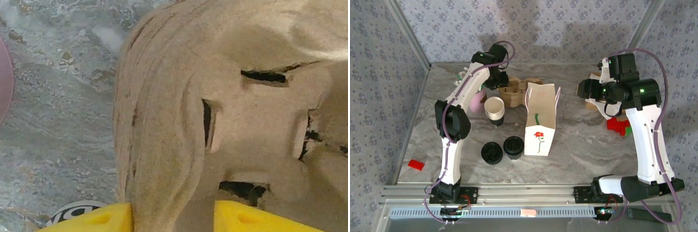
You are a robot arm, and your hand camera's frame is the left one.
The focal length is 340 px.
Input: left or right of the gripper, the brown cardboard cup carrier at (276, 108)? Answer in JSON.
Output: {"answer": "right"}
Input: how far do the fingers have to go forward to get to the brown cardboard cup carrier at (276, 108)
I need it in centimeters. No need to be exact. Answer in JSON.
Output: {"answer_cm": 5}
